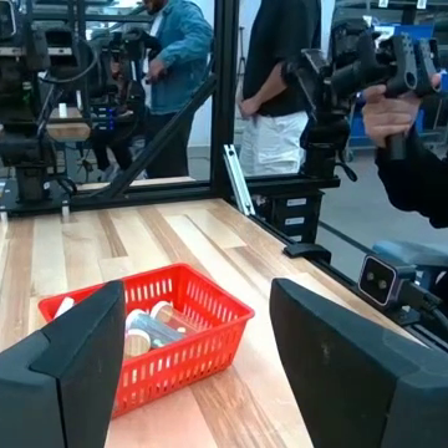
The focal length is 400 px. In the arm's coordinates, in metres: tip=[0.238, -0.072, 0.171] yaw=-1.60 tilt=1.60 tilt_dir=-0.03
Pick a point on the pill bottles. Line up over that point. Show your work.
Pill bottles: at (147, 326)
Spot straight below the gripper: below the picture
Gap right in the picture ≈ -0.026 m
Gap up in the picture ≈ 0.213 m
Picture right, in the arm's axes = (cos(yaw), sin(yaw)) = (cos(-1.60), sin(-1.60)) = (-0.029, -1.000)
Picture up, in the arm's axes = (-sin(yaw), cos(yaw)) = (1.000, -0.029)
Move = gap right × picture right + gap up × picture up = -0.026 × (-0.029, -1.000) + 0.213 × (1.000, -0.029) = (0.214, 0.020) m
Goal = tip + move = (0.238, -0.072) + (0.214, 0.020) = (0.452, -0.052) m
Distance to move = √(0.214² + 0.020²) = 0.215 m
Lined up before the move (within 0.02 m)? 0.215 ≥ 0.02, so no
